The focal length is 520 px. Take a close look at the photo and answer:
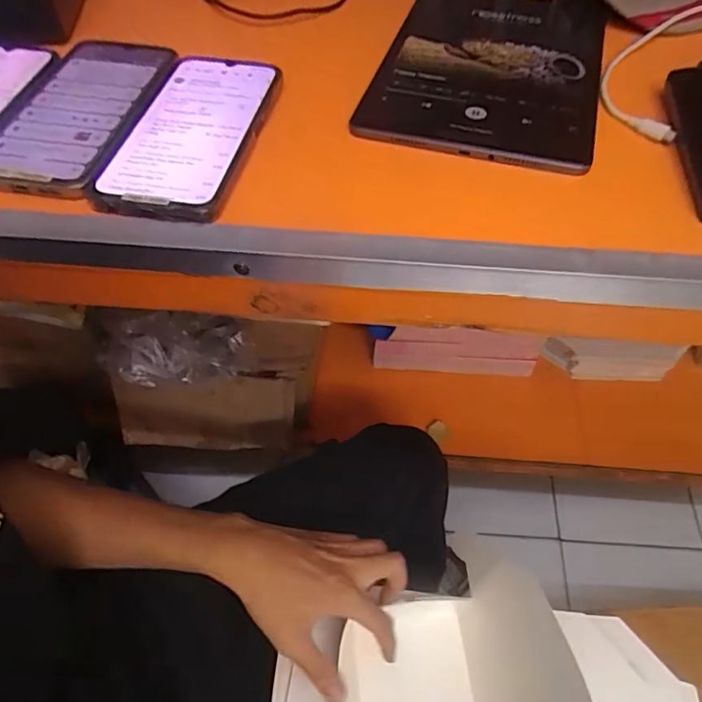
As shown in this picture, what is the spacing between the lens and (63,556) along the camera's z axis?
1.245 ft

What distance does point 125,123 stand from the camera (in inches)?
14.68

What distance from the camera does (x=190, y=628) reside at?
1.397 feet

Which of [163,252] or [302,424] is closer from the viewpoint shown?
[163,252]

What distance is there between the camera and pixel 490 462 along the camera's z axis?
851 millimetres

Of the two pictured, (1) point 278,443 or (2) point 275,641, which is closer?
(2) point 275,641

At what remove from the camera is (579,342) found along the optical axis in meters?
0.874

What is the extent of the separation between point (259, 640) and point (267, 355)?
0.396 m

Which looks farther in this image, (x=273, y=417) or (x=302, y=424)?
(x=302, y=424)

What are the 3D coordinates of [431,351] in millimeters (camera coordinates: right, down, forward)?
(143, 8, 909)

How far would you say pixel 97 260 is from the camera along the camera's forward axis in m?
0.318

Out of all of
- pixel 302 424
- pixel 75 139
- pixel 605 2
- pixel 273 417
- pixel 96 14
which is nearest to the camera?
pixel 75 139

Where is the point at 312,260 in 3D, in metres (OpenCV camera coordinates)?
(-0.021, -0.048, 0.302)

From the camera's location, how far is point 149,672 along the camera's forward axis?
40.1 centimetres

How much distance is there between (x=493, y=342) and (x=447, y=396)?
0.137 metres

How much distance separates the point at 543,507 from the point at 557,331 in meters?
0.867

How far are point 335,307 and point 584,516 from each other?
97.3 centimetres

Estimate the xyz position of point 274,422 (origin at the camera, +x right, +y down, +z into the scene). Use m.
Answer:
(-0.112, 0.112, 0.764)

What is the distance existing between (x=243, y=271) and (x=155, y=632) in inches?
12.57

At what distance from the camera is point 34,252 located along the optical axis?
321mm

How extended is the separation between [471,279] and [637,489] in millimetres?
1034

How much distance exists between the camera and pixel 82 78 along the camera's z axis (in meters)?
0.413

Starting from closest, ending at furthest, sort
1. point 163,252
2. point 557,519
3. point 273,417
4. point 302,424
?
point 163,252 → point 273,417 → point 302,424 → point 557,519
